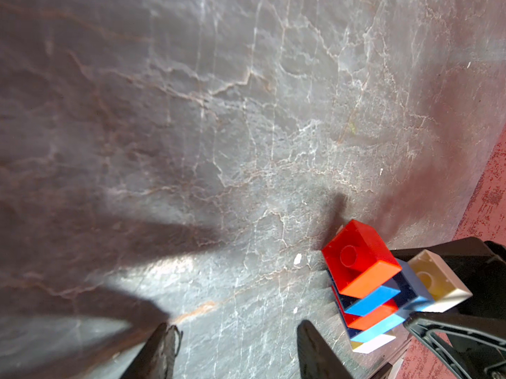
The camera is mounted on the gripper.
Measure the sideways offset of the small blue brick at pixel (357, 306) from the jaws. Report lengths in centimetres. Right by 7.9 cm
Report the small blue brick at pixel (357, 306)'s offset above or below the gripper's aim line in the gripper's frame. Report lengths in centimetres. Down by 4.1 cm
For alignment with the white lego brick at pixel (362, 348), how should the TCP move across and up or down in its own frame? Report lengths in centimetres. Right by 9.8 cm, down by 9.3 cm
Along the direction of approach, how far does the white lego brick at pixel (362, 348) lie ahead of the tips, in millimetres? ~55 mm
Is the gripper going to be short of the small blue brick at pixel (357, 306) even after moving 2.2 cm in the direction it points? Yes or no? Yes
